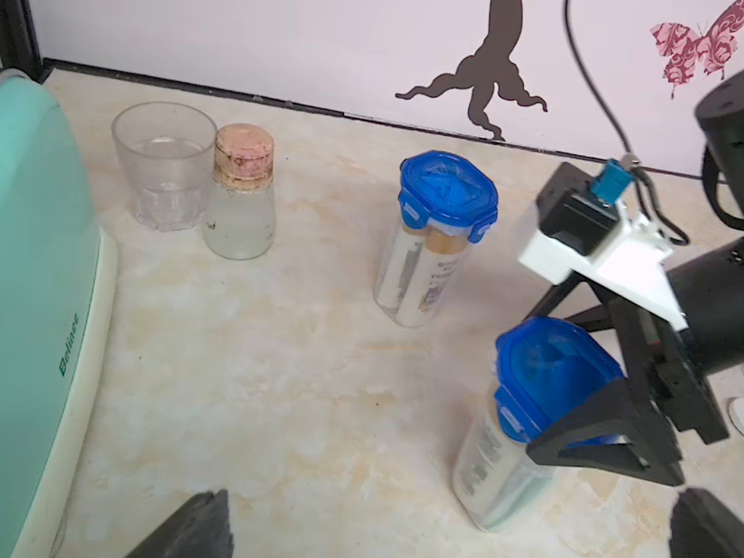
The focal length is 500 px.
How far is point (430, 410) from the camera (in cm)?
43.9
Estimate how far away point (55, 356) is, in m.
0.303
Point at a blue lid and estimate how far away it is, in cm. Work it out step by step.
Position in the image: (446, 190)
Edge pixels: (401, 183), (497, 205)
Apparent size = √((497 - 401)² + (205 - 183)²) = 98 px
True size ≈ 8.3 cm
Distance from the camera = focal length × true size / apparent size = 500 × 8.3 / 98 = 42.3 cm
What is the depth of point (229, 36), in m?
0.651
